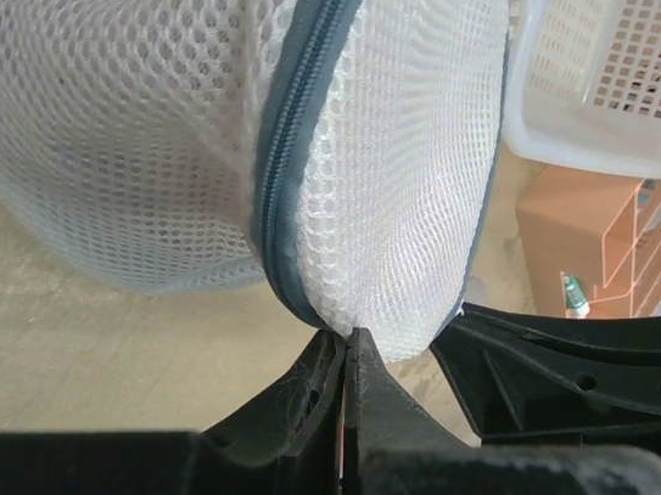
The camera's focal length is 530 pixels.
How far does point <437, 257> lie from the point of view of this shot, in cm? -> 19.4 cm.
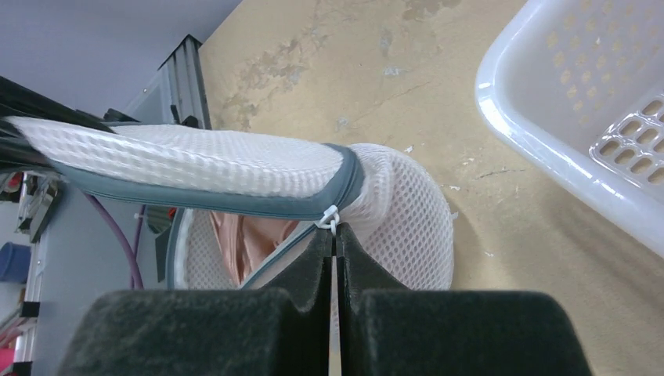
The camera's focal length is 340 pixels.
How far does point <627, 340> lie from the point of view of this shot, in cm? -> 18.2 cm.
